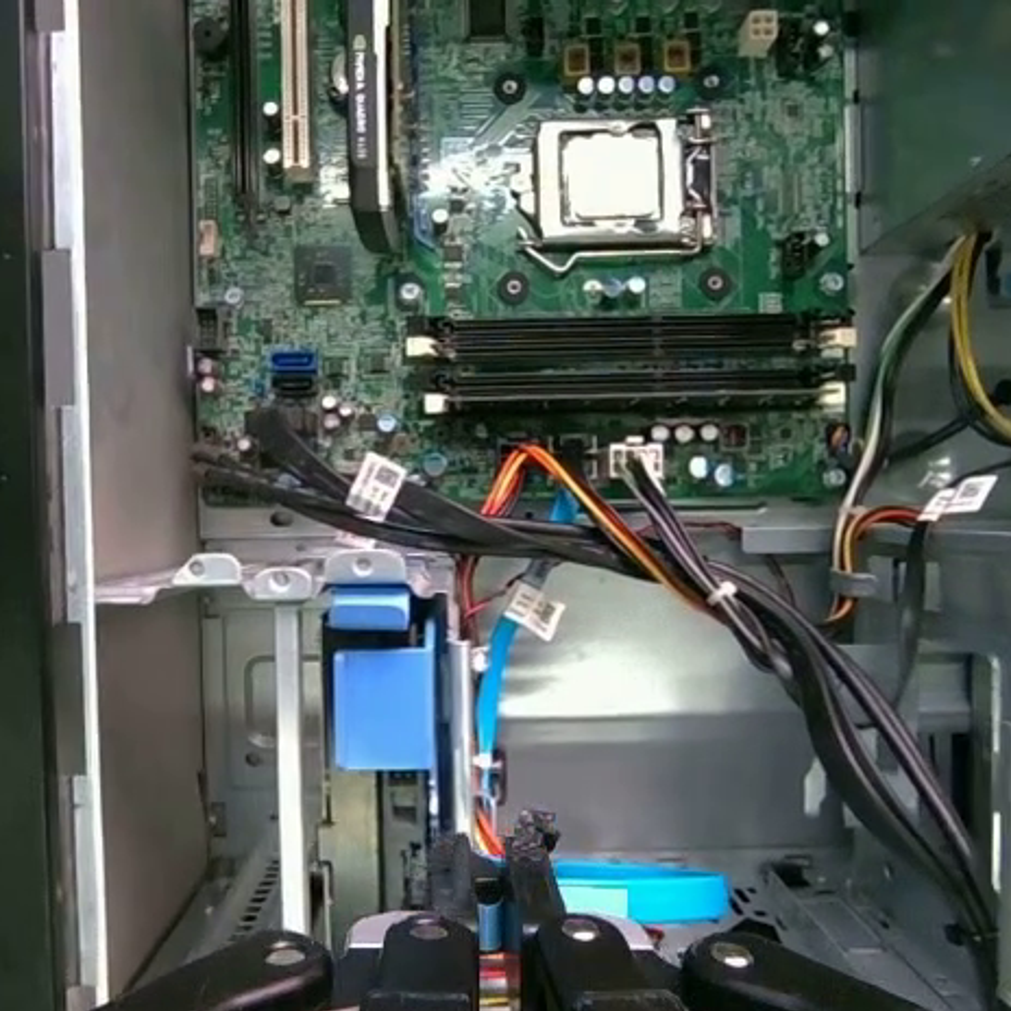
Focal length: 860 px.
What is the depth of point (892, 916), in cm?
30.0
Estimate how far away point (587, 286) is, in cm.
32.1
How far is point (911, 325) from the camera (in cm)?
31.1
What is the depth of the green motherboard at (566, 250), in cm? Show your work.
Physical size: about 24.2 cm
Opposite edges: (197, 250), (846, 250)
Size in pixels = 846 - 197 = 649 px
Distance from the camera = focal length * physical size / size in pixels = 860 * 24.2 / 649 = 32.1 cm
